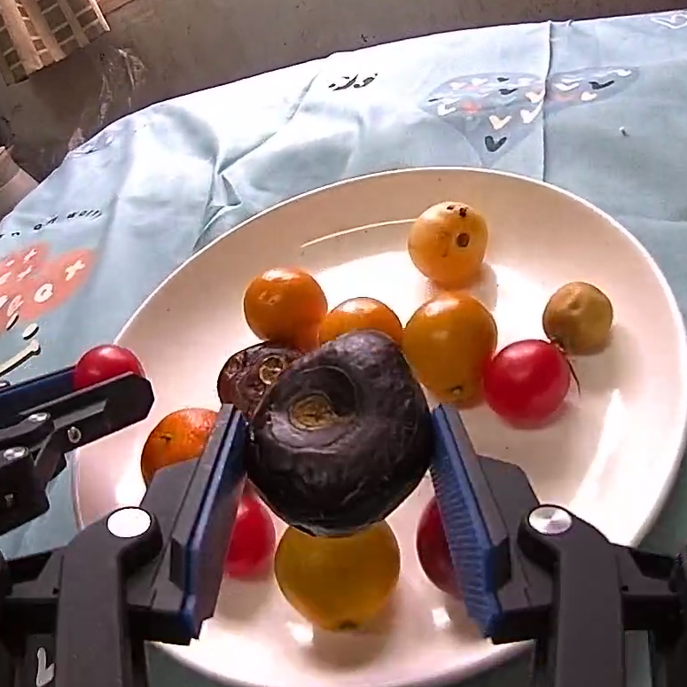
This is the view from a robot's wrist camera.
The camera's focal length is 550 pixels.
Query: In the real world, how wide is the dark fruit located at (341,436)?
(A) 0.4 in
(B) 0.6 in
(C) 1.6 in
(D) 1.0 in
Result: C
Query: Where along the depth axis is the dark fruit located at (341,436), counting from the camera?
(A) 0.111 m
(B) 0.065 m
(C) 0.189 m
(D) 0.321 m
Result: A
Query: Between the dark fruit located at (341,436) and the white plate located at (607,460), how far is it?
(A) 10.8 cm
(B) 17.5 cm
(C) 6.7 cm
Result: A
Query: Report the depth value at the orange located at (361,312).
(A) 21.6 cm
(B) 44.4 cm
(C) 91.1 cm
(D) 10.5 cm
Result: A
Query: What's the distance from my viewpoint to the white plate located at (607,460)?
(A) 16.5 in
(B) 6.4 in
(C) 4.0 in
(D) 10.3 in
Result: B
